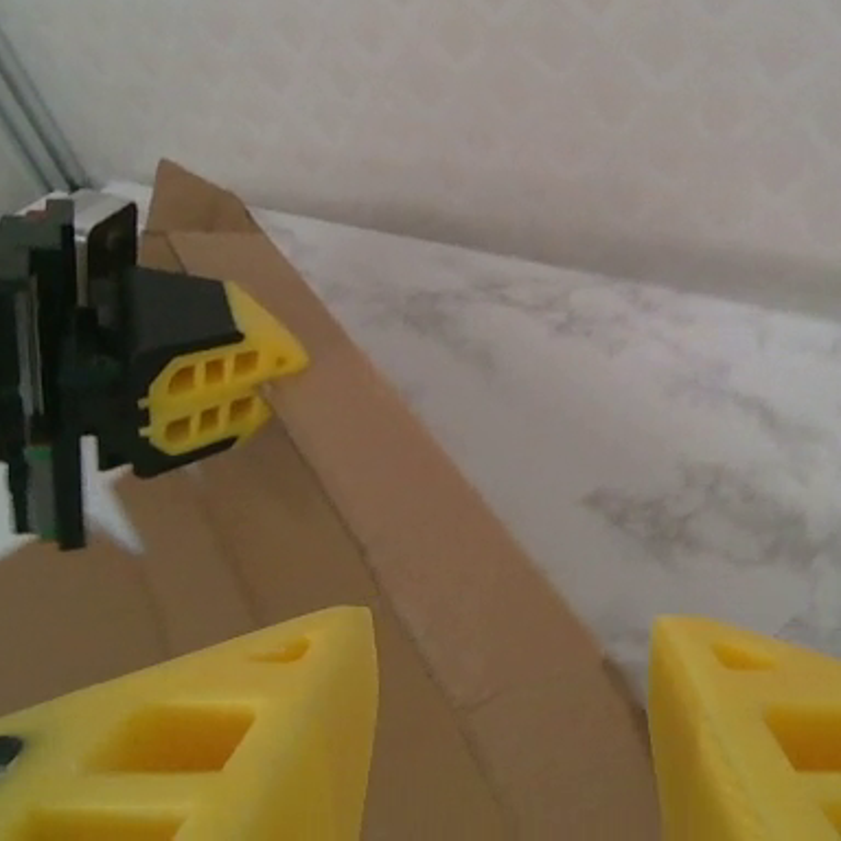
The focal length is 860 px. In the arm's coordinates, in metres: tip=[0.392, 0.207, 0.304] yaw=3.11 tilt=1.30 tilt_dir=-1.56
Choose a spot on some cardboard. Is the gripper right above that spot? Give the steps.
Cardboard: pixel (511, 732)
Spot straight below the gripper: below the image
Error right in the image: about -0.018 m
Error up in the image: about 0.042 m
Image right, in the arm's axes = (cos(yaw), sin(yaw)) = (cos(3.11), sin(3.11)) = (-1.000, 0.032)
Image up, in the arm's axes = (-sin(yaw), cos(yaw)) = (-0.032, -1.000)
Move = error right * image right + error up * image up = -0.018 * (-1.000, 0.032) + 0.042 * (-0.032, -1.000) = (0.017, -0.043) m
Goal = tip + move = (0.392, 0.207) + (0.017, -0.043) = (0.409, 0.164) m
Length of the move = sqrt(0.017^2 + (-0.043)^2) = 0.046 m
Lined up (within 0.02 m)? 0.046 >= 0.02, so no
